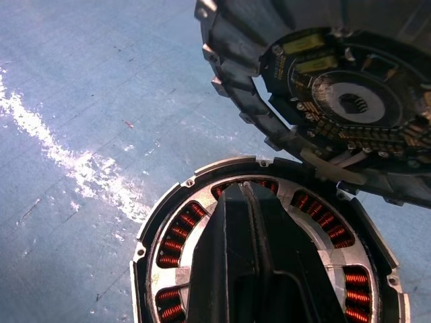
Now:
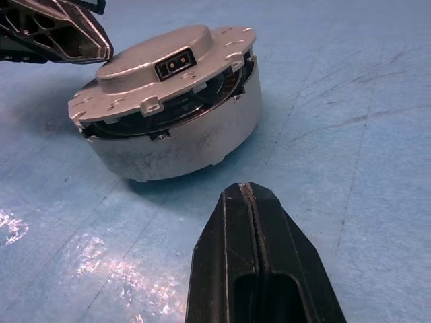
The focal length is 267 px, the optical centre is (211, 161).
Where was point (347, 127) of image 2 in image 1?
out of view
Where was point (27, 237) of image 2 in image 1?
out of view
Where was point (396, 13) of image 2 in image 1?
out of view
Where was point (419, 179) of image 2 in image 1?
out of view
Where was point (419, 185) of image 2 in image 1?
out of view
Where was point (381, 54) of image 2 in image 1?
out of view
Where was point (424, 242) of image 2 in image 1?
out of view
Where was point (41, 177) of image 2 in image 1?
[67, 274]
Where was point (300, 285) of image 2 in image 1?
on the gripper
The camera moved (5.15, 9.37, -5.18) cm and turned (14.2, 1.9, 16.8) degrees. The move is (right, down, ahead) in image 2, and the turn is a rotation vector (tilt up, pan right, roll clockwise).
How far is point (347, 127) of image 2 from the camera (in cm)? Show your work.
Same point in image 1: out of view, so can't triangulate
Depth by eye ≈ 13.1 cm
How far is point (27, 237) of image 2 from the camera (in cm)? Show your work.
Same point in image 1: out of view, so can't triangulate
Depth by eye ≈ 12.8 cm
